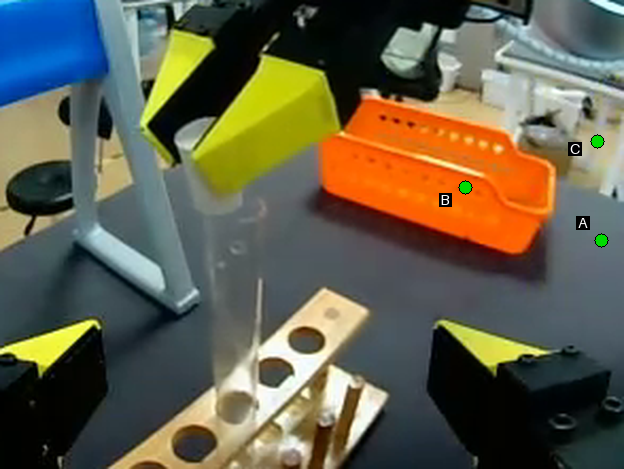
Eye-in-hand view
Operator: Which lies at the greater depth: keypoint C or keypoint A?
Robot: keypoint C
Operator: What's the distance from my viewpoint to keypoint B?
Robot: 45.3 centimeters
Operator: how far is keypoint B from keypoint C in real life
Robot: 257.9 centimeters
